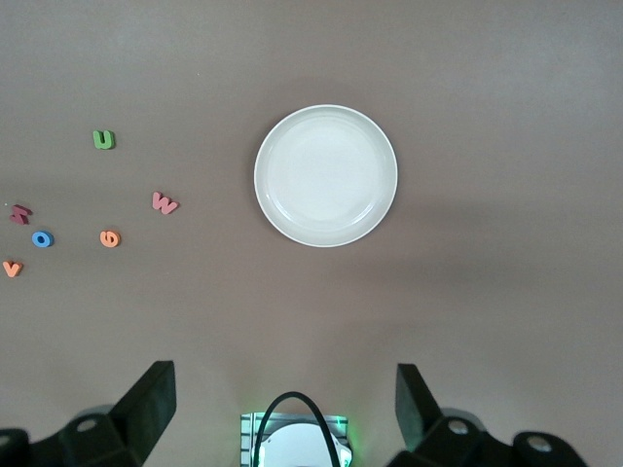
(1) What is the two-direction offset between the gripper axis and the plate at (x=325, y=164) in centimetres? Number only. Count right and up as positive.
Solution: (3.1, 11.5)
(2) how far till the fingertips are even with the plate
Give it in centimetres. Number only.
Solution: 38.7
